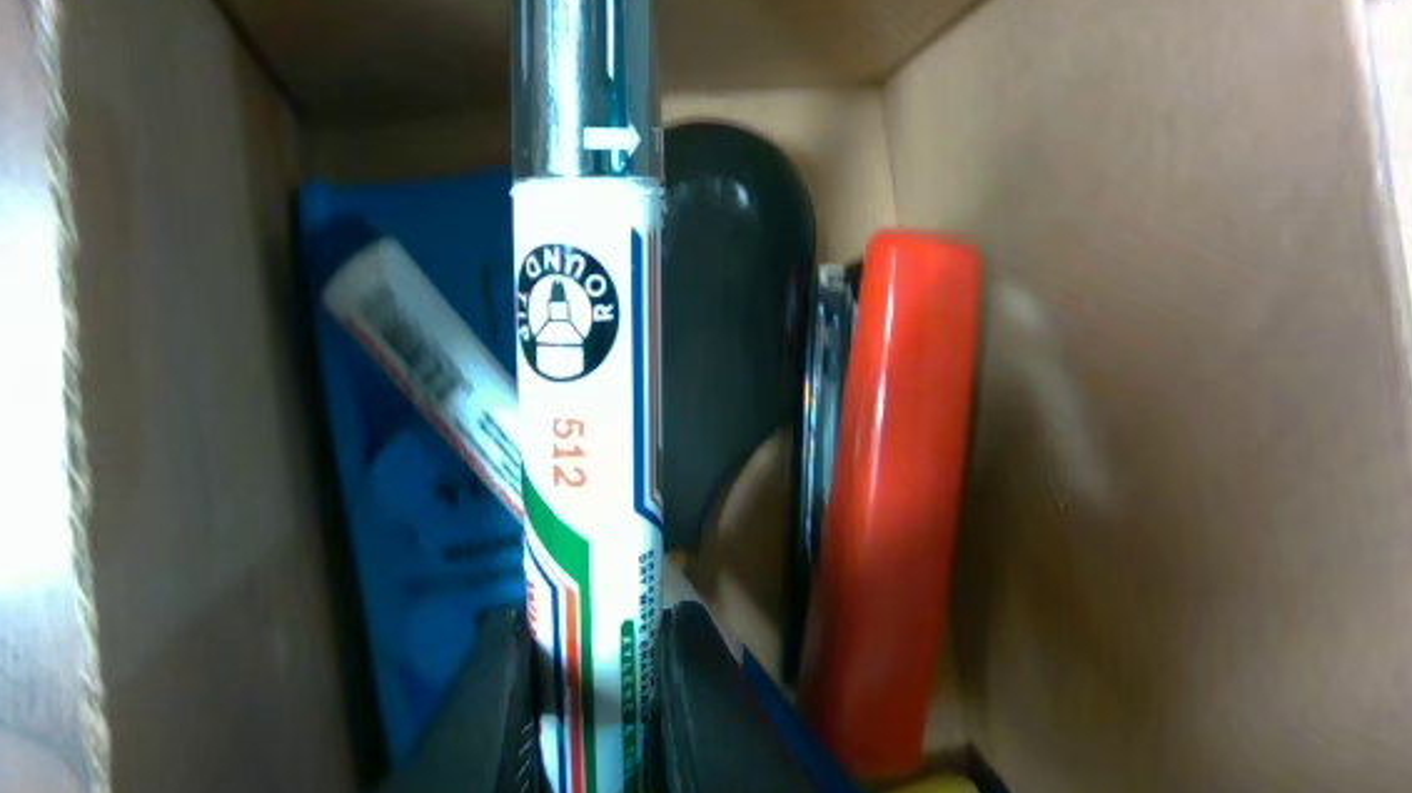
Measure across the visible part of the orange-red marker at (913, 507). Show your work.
True size ≈ 2.3 cm
Opposite edges: (832, 497), (959, 514)
Size in the image = sqrt((959 - 832)^2 + (514 - 497)^2) = 128 px
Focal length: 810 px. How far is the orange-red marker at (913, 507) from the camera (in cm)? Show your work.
Distance = focal length * true size / size in the image = 810 * 2.3 / 128 = 14.6 cm
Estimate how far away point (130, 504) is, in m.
0.081
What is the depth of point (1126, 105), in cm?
12.2
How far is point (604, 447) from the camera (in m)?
0.075
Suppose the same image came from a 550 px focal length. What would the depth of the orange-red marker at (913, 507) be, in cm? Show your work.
Distance = focal length * true size / size in the image = 550 * 2.3 / 128 = 9.9 cm
